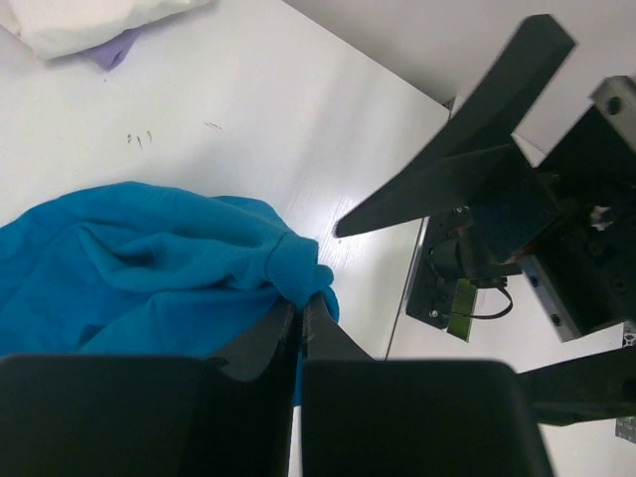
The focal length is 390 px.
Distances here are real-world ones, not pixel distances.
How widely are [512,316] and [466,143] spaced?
1.855ft

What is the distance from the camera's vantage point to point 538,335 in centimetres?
65.8

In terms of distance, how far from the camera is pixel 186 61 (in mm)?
495

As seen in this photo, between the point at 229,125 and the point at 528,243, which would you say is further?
the point at 229,125

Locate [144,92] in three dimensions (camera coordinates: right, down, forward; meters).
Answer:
(-0.209, -0.180, 0.468)

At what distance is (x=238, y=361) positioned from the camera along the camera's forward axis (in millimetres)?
75

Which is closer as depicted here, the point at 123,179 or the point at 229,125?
the point at 123,179

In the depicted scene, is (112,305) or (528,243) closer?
(528,243)

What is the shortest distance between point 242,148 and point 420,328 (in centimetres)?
35.4

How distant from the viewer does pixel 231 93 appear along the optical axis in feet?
1.68

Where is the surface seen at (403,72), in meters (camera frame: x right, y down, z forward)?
(0.145, -0.287, 0.655)

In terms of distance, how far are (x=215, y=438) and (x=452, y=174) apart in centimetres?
17.1

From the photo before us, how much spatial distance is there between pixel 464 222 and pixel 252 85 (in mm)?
372

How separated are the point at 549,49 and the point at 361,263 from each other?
0.42 meters

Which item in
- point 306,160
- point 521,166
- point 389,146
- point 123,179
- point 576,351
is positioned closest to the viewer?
point 521,166

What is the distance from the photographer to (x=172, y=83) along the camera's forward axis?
0.48 metres

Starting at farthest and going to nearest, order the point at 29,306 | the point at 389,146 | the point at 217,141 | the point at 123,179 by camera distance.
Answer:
1. the point at 389,146
2. the point at 217,141
3. the point at 123,179
4. the point at 29,306

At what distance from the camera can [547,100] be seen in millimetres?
622

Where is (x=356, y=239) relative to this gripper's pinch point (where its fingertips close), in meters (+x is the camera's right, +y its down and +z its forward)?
(0.060, -0.020, 0.403)

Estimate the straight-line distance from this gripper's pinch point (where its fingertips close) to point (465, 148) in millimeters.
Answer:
94

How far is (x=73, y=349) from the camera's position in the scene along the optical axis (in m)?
0.38

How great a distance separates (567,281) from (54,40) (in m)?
0.49

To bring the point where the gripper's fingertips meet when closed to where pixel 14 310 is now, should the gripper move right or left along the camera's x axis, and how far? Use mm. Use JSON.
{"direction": "left", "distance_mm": 286}

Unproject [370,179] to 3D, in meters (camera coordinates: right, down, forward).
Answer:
(0.077, -0.093, 0.578)

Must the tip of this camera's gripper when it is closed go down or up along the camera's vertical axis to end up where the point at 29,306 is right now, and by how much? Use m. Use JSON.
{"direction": "down", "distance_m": 0.046}

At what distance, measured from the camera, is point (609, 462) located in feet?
2.24

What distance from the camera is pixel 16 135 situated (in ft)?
1.34
